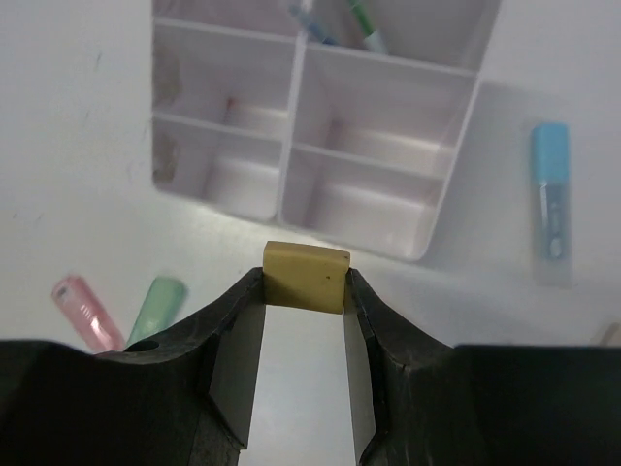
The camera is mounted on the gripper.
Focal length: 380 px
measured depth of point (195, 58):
252 millimeters
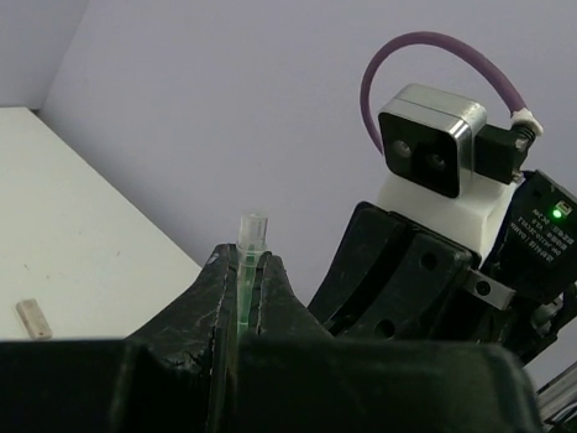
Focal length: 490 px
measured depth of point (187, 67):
796 millimeters
